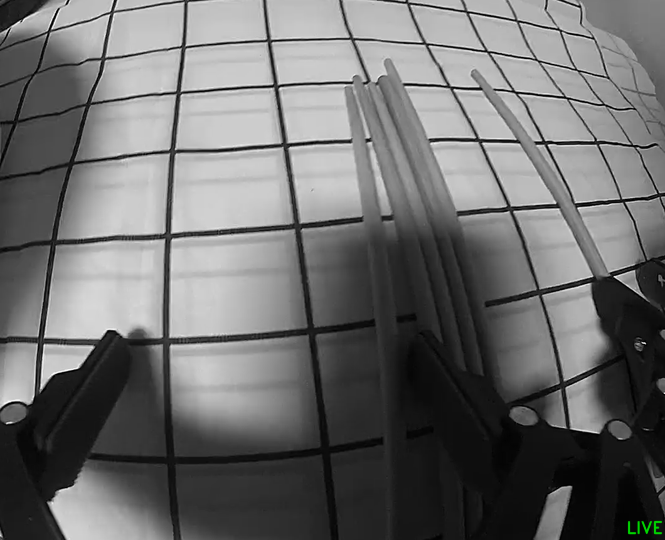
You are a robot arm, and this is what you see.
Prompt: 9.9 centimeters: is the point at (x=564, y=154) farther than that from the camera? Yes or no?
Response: Yes.

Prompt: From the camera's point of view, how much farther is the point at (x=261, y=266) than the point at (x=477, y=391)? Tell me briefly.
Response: About 4.5 centimeters further away.

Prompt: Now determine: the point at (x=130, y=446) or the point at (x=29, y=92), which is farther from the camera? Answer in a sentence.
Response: The more distant is the point at (x=29, y=92).

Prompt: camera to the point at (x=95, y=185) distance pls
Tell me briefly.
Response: Looks like 13.2 centimeters.

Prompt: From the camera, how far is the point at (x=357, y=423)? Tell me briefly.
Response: Close to 11.5 centimeters.

